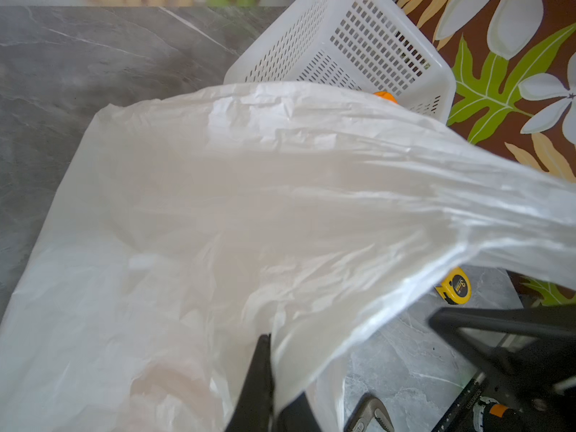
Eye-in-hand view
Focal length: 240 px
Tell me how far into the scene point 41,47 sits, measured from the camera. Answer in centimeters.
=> The camera is 26.6 cm from point 41,47.
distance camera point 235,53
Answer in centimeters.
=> The camera is 38.2 cm from point 235,53.
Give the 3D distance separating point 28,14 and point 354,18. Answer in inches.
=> It comes to 18.2 in.
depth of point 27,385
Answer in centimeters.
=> Close to 18.2 cm.
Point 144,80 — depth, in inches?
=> The camera is 12.2 in from point 144,80.
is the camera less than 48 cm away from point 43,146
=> yes
